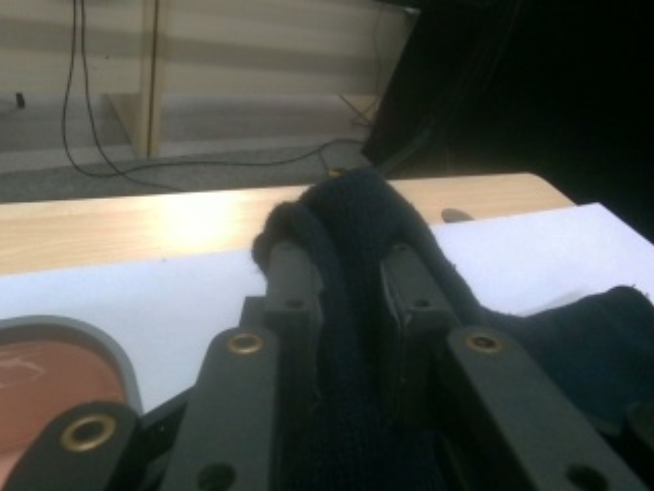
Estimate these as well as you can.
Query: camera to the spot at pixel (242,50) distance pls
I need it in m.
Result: It's about 1.42 metres away.
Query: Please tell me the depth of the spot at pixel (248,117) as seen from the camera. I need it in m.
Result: I'd say 1.93 metres.
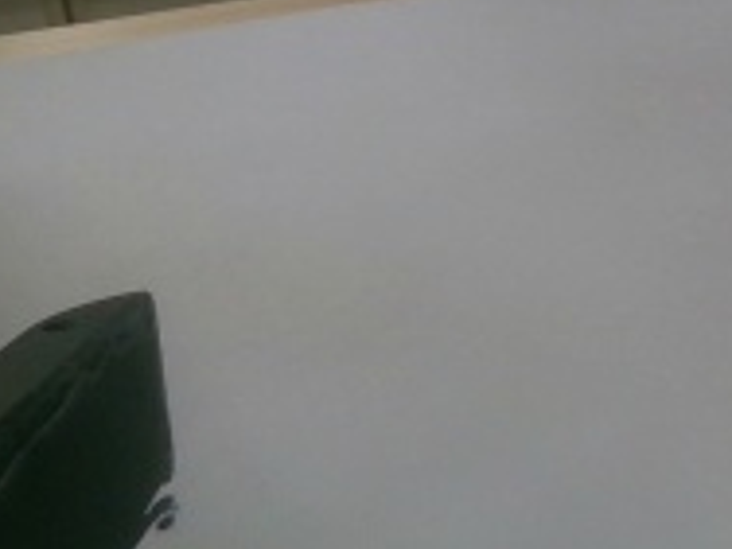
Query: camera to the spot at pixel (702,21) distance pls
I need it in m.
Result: It's about 0.48 metres away.
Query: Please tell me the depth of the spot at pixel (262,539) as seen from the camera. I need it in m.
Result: I'd say 0.19 metres.
